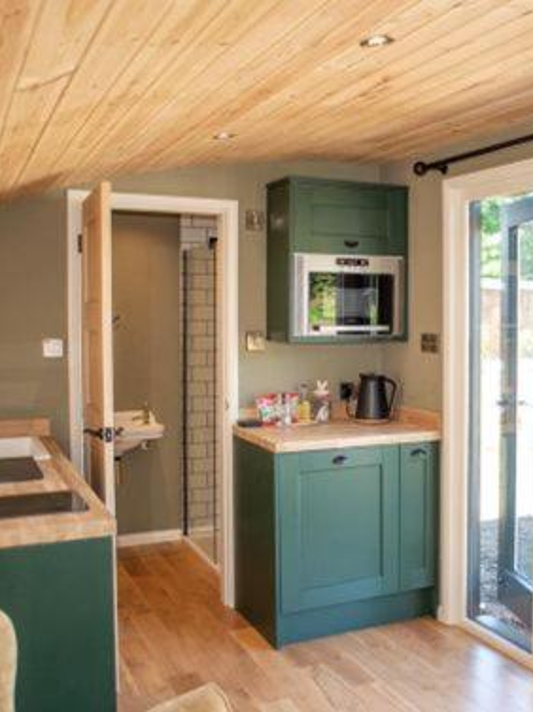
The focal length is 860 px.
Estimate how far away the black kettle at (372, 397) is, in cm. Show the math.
Opposite edges: (375, 373), (375, 421)
Physical size ≈ 24.3 cm
Size in the image = 421 - 373 = 48 px
Distance from the camera = focal length * physical size / size in the image = 860 * 24.3 / 48 = 435.4 cm
